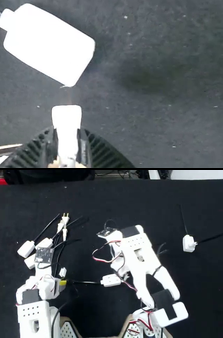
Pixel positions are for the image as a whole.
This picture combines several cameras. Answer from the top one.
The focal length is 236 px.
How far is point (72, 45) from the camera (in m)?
0.132
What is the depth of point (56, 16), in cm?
14.4
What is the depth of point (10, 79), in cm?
17.9
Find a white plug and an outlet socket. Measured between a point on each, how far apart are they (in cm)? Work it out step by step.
White plug: at (66, 118), depth: about 12.2 cm
Outlet socket: at (48, 51), depth: about 13.2 cm
Difference in the image plane: about 3.9 cm
Depth difference = 13.2 - 12.2 = 1.0 cm
Total distance = sqrt(difference in the image plane^2 + depth difference^2) = sqrt(3.9^2 + 1.0^2) = 4.0 cm
